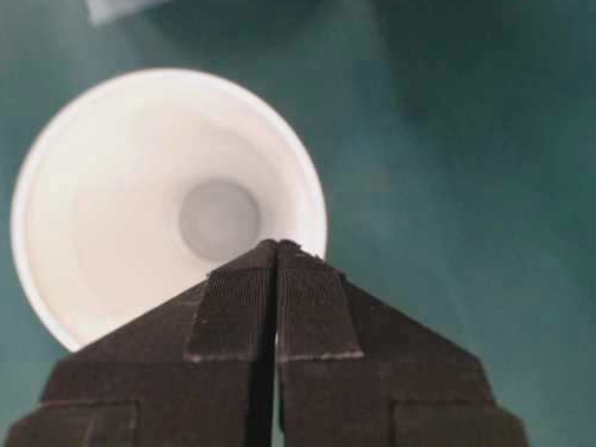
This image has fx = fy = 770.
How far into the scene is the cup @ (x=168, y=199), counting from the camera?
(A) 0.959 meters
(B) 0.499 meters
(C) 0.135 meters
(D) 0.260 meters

(D) 0.260 meters

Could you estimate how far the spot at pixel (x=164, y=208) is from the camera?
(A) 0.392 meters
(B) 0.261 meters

(B) 0.261 meters

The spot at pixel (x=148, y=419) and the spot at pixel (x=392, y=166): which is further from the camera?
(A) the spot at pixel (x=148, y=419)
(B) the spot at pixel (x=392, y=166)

(B) the spot at pixel (x=392, y=166)

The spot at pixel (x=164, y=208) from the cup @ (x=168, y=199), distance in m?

0.003 meters

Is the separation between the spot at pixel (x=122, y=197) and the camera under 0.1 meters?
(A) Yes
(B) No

(B) No

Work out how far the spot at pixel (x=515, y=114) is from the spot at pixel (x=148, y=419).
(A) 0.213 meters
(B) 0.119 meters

(A) 0.213 meters

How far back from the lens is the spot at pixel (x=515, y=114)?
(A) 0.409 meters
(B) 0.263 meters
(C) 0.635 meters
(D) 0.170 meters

(B) 0.263 meters

